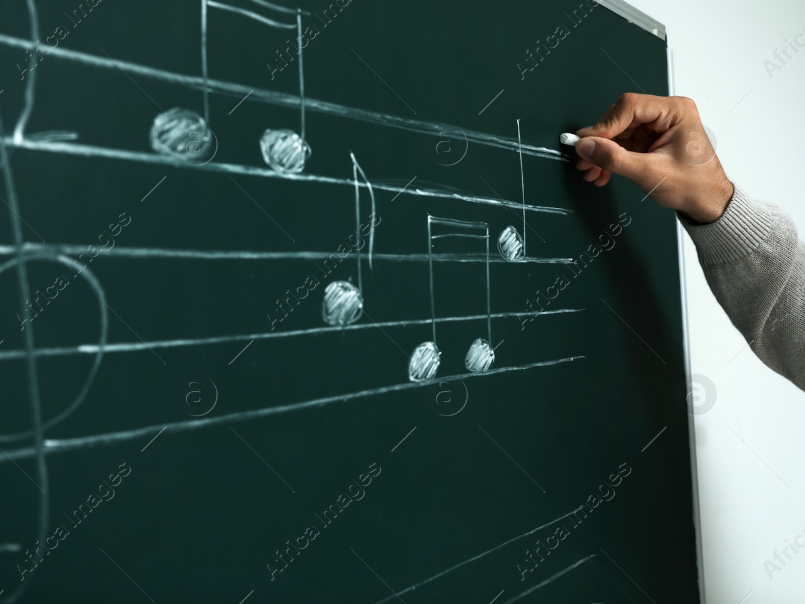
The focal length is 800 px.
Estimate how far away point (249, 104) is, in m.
0.423
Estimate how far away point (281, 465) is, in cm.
43.0
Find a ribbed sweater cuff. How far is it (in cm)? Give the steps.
Pixel: (732, 230)
Endpoints: (697, 248), (773, 208)
Size in pixels = sqrt((773 - 697)^2 + (248 - 208)^2) = 86 px
Real size ≈ 7.0 cm
Distance = focal length * real size / size in pixels = 800 * 7.0 / 86 = 65.1 cm
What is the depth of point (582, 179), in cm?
61.8
